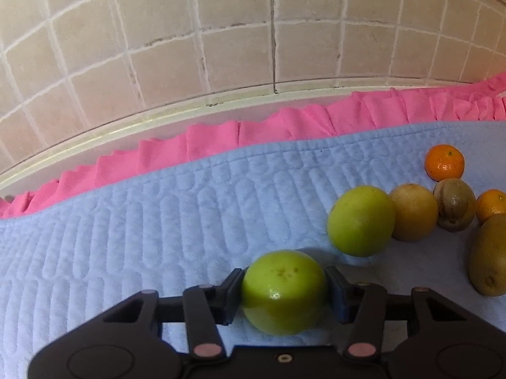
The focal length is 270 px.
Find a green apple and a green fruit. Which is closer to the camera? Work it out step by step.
Green apple: at (284, 286), depth ≈ 11.9 cm
Green fruit: at (361, 222), depth ≈ 15.5 cm
Depths: 11.9 < 15.5
Closer: green apple
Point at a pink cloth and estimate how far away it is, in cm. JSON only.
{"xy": [496, 98], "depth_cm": 29.6}
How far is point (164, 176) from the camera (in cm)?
21.2
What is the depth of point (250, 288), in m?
0.125
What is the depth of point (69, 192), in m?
0.198
